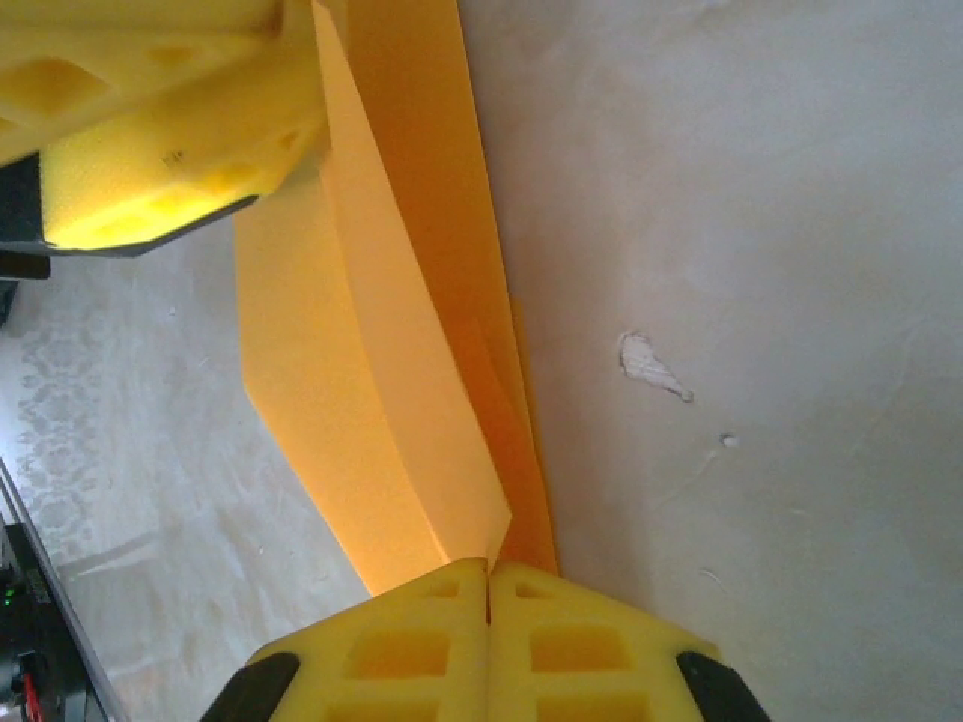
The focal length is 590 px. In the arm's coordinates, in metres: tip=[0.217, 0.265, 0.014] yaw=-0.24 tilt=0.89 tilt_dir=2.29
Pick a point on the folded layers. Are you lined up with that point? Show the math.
Folded layers: at (376, 331)
Where the gripper would land if lowered vertically: (512, 581)
Offset right in the picture ≈ -0.031 m
Offset up in the picture ≈ 0.042 m
Picture right, in the arm's axes = (cos(yaw), sin(yaw)) = (cos(-0.24), sin(-0.24)) = (0.971, -0.238)
Picture up, in the arm's axes = (-sin(yaw), cos(yaw)) = (0.238, 0.971)
Move = offset right × picture right + offset up × picture up = -0.031 × (0.971, -0.238) + 0.042 × (0.238, 0.971) = (-0.020, 0.048) m
Goal = tip + move = (0.217, 0.265) + (-0.020, 0.048) = (0.197, 0.313) m
Length of the move = √((-0.020)² + 0.048²) = 0.052 m
Lined up (within 0.02 m)? 0.052 ≥ 0.02, so no
